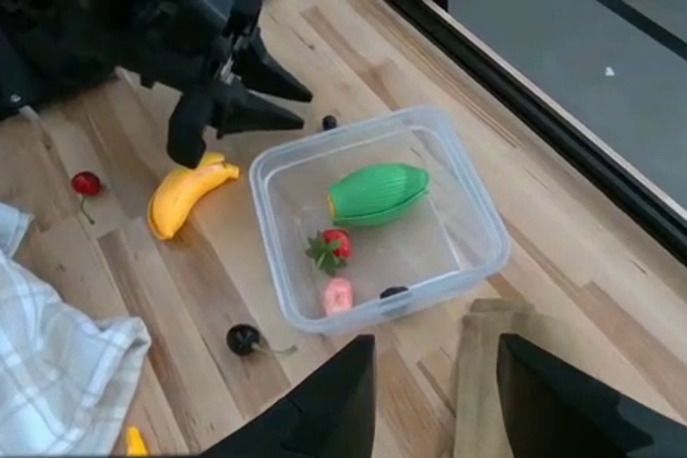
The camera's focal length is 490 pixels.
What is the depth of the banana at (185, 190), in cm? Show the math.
True size ~ 9.3 cm
Edge pixels: (149, 224), (224, 156)
Size in pixels = sqrt((224 - 149)**2 + (224 - 156)**2) = 101 px
Depth = focal length * true size / size in pixels = 490 * 9.3 / 101 = 45.1 cm
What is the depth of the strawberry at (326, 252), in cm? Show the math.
True size ~ 3.5 cm
Edge pixels: (315, 262), (347, 235)
Size in pixels = sqrt((347 - 315)**2 + (262 - 235)**2) = 42 px
Depth = focal length * true size / size in pixels = 490 * 3.5 / 42 = 40.8 cm
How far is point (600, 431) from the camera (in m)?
0.06
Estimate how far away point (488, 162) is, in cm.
46.5
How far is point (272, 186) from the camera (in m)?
0.46
